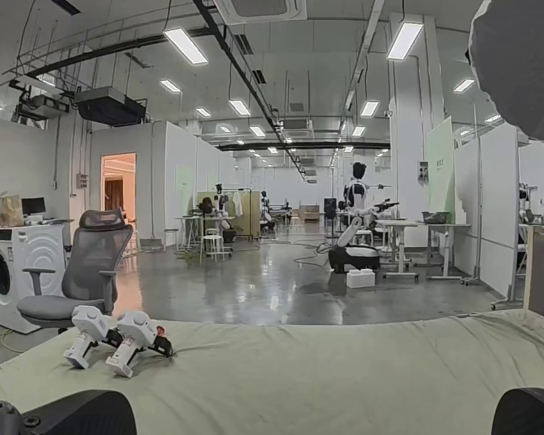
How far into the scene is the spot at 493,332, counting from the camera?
about 93.6 cm

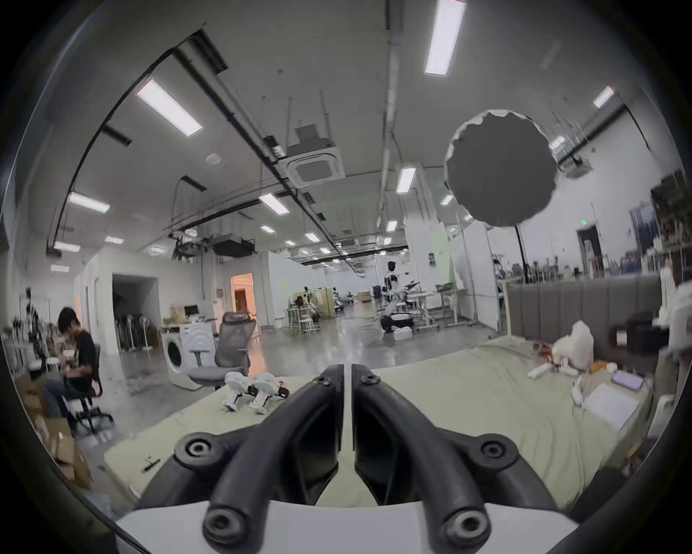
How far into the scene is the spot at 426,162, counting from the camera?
about 593.5 cm

